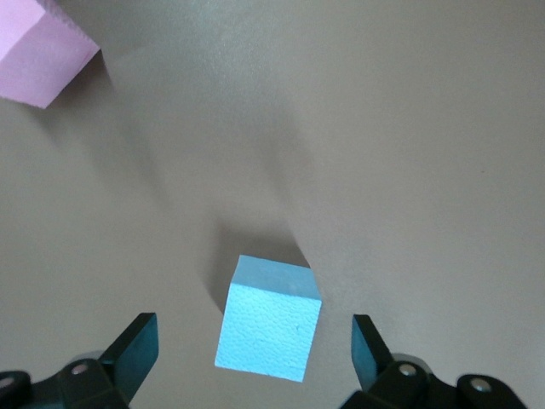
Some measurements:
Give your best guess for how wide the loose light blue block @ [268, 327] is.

Measured across, the loose light blue block @ [268, 327] comes to 5.9 centimeters.

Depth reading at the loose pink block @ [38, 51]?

Relative to the camera, the loose pink block @ [38, 51] sits at a depth of 20.2 centimeters.

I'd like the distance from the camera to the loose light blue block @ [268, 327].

From where the picture was taken, the loose light blue block @ [268, 327] is about 21.2 centimeters away.

